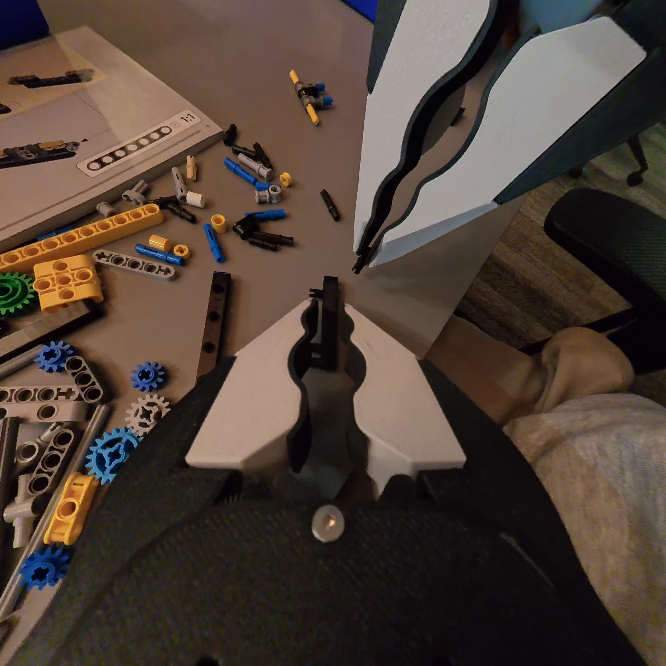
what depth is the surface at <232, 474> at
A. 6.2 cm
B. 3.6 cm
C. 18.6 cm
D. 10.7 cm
A. 6.2 cm

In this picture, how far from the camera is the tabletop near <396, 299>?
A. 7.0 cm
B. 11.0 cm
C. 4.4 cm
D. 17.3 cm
D. 17.3 cm

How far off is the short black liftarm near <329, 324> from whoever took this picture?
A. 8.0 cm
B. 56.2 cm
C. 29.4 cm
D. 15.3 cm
D. 15.3 cm

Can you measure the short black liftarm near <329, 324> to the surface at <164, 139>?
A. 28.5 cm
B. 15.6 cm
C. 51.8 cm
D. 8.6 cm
B. 15.6 cm

